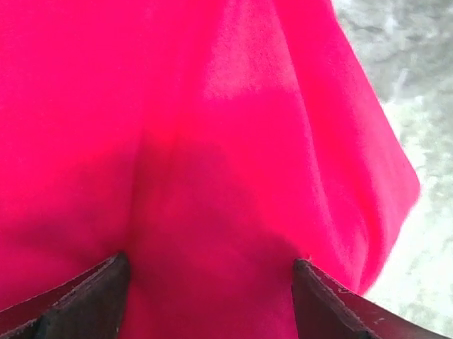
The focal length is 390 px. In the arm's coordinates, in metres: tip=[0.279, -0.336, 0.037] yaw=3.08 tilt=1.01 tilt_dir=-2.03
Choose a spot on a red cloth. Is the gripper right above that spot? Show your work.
Red cloth: pixel (191, 124)
Spot straight below the gripper: (197, 264)
Error right in the image: about -0.003 m
Error up in the image: about 0.056 m
Image right, in the arm's axes = (cos(yaw), sin(yaw)) = (cos(3.08), sin(3.08)) = (-0.998, 0.062)
Image up, in the arm's axes = (-sin(yaw), cos(yaw)) = (-0.062, -0.998)
Move = error right * image right + error up * image up = -0.003 * (-0.998, 0.062) + 0.056 * (-0.062, -0.998) = (0.000, -0.056) m
Goal = tip + move = (0.279, -0.336) + (0.000, -0.056) = (0.279, -0.392) m
Distance to move = sqrt(0.000^2 + (-0.056)^2) = 0.056 m
Lined up (within 0.02 m)? 0.056 >= 0.02, so no
